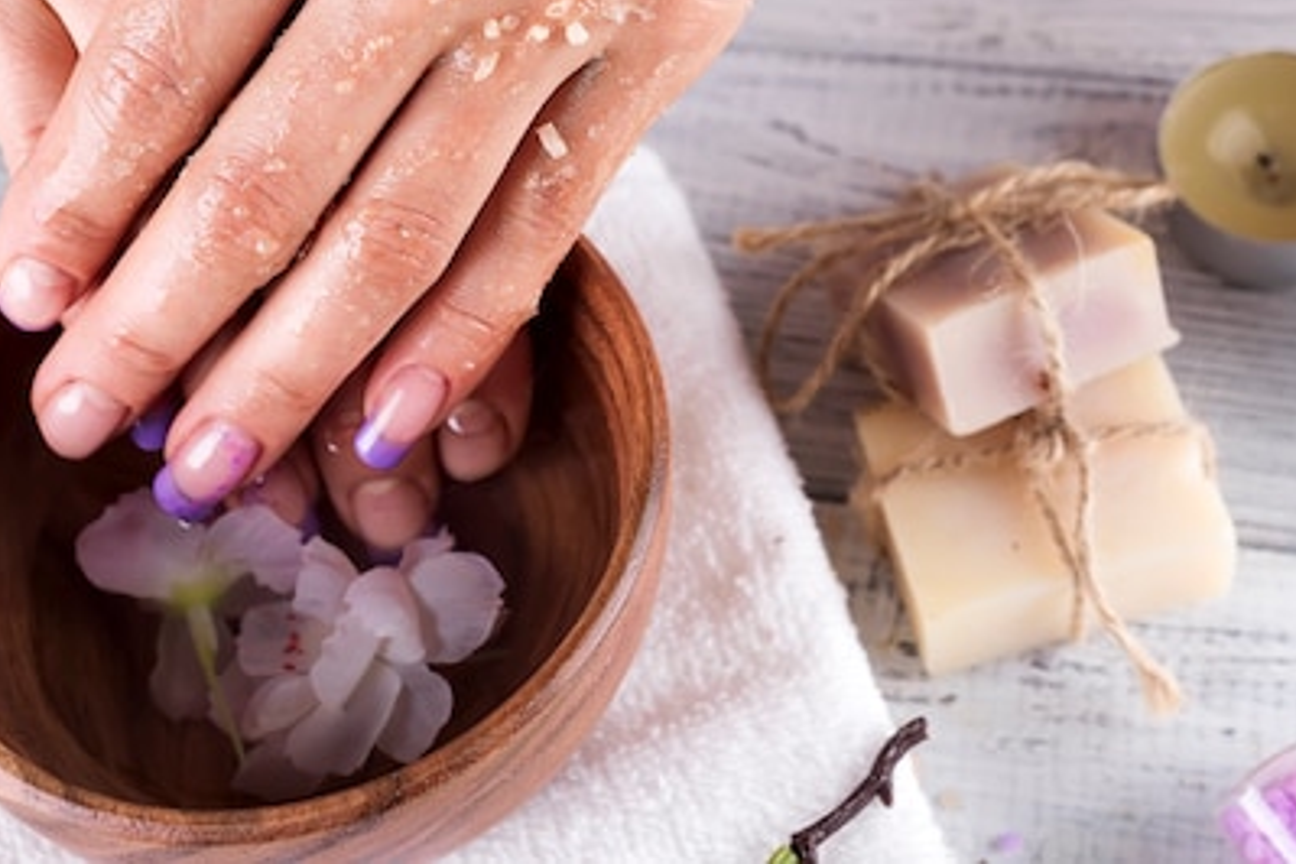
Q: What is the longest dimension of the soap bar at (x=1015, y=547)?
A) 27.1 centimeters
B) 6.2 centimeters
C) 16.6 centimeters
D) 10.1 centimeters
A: B) 6.2 centimeters
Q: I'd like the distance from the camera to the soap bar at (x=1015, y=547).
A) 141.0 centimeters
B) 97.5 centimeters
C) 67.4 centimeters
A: C) 67.4 centimeters
